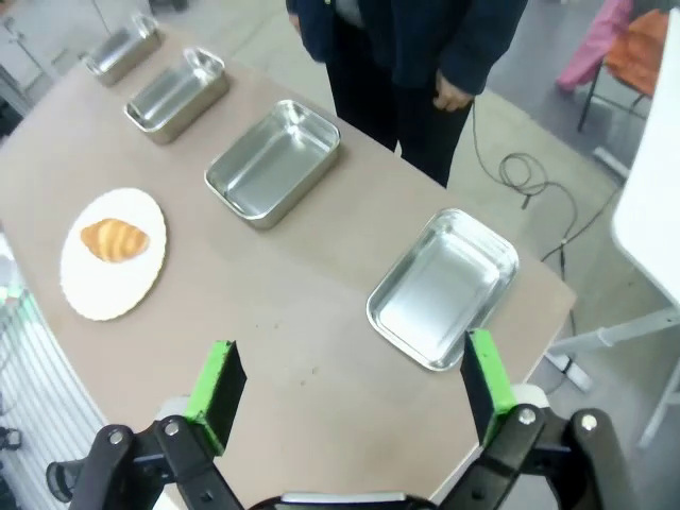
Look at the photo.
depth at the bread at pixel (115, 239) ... 20.6 in
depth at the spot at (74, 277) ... 21.3 in
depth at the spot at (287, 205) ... 20.8 in
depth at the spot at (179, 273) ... 21.1 in
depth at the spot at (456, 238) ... 20.1 in
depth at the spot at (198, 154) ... 23.7 in
